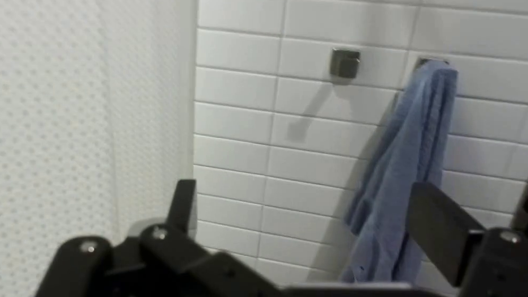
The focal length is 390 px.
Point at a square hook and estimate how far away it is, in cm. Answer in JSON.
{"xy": [344, 62], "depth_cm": 83.2}
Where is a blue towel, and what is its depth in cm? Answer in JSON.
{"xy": [401, 172], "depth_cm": 78.6}
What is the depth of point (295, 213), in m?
1.023
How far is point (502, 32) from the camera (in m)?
0.752
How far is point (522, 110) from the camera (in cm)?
79.1
